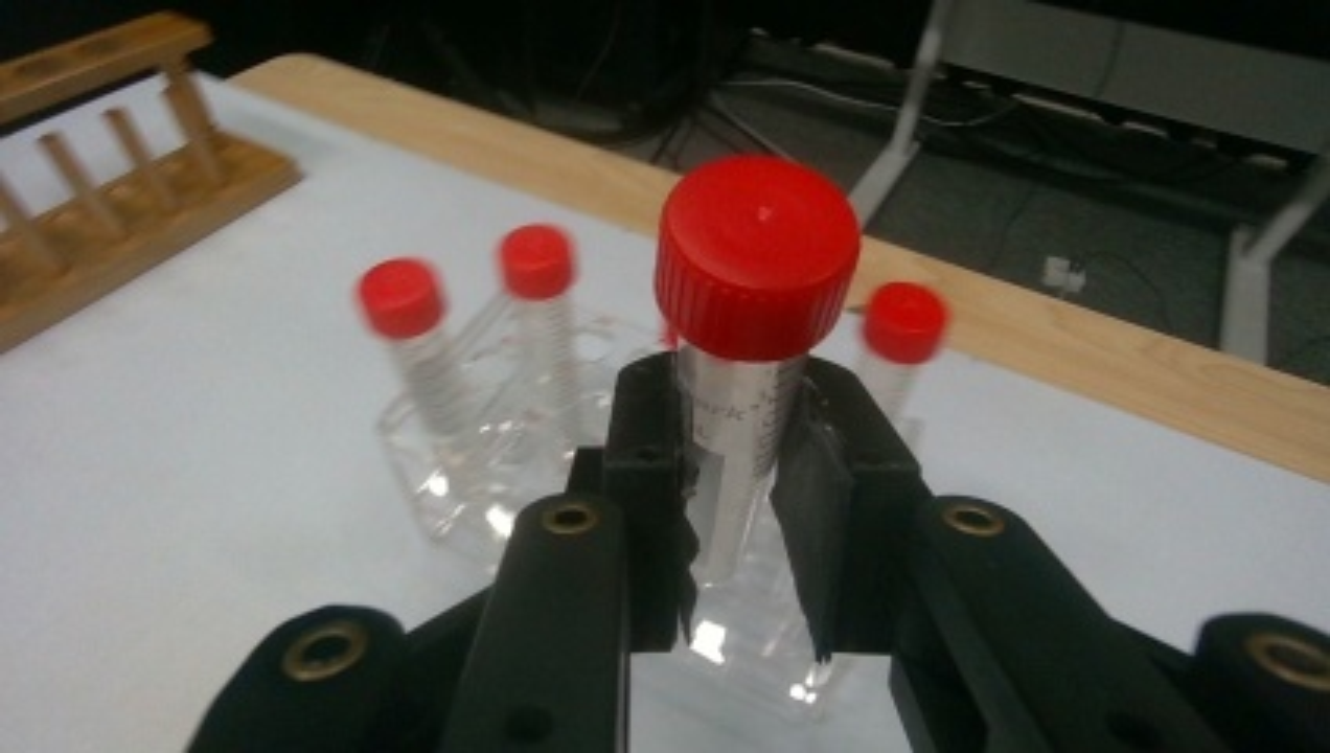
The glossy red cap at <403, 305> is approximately 0.7 inches in width.
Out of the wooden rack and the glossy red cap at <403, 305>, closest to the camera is the glossy red cap.
